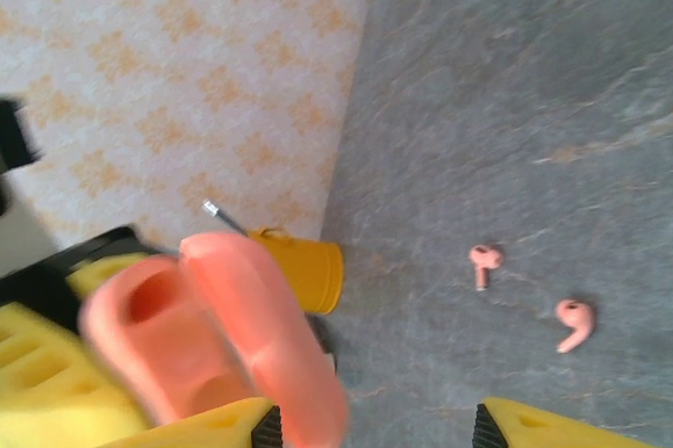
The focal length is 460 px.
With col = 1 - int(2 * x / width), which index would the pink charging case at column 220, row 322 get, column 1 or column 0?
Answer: column 1
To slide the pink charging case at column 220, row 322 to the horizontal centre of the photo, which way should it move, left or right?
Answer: right
